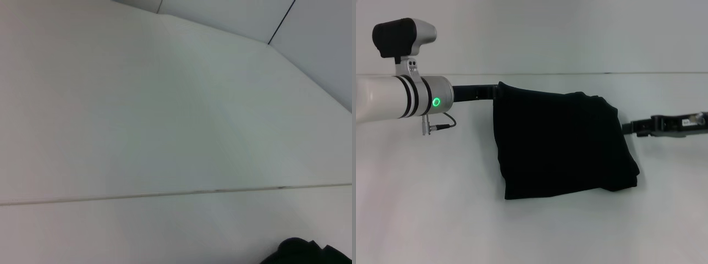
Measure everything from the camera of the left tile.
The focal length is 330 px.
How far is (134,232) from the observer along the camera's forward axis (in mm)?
294

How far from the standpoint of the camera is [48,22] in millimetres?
540

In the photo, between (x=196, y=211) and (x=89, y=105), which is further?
(x=89, y=105)

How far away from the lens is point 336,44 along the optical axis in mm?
866

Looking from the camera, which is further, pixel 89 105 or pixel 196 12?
pixel 196 12

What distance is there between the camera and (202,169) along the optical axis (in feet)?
1.328

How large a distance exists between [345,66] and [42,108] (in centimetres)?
75.9

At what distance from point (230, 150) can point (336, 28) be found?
60.1 centimetres

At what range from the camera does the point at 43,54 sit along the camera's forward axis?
0.460 metres

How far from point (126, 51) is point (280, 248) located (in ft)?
1.303

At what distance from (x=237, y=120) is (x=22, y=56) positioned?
1.076 feet

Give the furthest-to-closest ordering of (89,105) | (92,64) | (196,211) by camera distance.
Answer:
(92,64) → (89,105) → (196,211)

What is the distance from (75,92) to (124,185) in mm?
155

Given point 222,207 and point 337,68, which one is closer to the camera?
point 222,207

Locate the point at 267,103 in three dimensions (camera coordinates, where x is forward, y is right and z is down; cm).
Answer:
(65.2, 18.4, -5.9)

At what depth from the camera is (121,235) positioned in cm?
28.6

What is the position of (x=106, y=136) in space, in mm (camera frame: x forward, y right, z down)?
(380, -74, 2)

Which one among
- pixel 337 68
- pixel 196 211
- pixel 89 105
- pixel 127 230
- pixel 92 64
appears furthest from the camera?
pixel 337 68

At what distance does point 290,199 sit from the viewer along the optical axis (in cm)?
43.1

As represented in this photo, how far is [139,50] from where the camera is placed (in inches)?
23.67

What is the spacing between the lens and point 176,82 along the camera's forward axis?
0.562m

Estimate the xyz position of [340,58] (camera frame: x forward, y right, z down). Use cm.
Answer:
(85.9, 42.5, -19.2)

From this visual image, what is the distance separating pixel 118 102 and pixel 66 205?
0.188 meters
